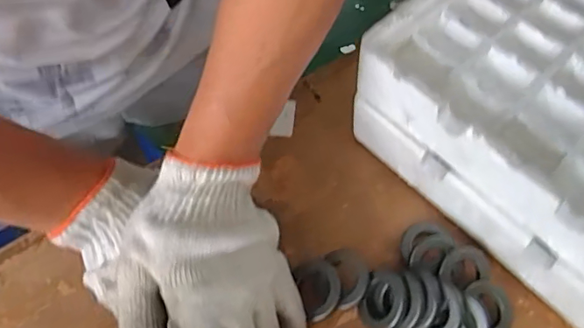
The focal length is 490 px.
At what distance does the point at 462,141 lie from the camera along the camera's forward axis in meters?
0.332

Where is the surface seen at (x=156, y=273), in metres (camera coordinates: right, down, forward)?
(-0.078, 0.064, 0.316)

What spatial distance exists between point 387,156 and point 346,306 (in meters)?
0.131

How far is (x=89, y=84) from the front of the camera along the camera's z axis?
0.450m

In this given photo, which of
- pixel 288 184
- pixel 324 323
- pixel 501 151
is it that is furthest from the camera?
pixel 288 184

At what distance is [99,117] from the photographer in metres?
0.493

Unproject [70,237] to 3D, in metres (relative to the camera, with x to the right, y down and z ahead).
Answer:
(-0.145, 0.048, 0.363)

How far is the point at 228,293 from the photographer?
1.048 feet

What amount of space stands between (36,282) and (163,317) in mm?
150

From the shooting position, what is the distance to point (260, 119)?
0.334 meters

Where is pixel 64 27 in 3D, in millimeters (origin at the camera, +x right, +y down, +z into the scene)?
(-165, -103, 383)

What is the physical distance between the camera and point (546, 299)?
14.56 inches

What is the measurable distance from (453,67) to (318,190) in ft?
0.523

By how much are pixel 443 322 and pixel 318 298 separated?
95mm

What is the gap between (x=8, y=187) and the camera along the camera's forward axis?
0.316m

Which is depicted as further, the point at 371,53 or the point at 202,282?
the point at 371,53

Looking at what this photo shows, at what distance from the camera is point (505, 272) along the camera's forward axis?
393mm

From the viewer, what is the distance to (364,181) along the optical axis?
0.444 metres

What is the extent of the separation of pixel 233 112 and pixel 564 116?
0.811 ft

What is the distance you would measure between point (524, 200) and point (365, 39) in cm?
16.3

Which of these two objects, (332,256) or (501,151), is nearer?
(501,151)

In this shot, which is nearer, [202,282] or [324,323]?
[202,282]

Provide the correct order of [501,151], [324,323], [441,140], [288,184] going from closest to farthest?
[501,151] → [441,140] → [324,323] → [288,184]
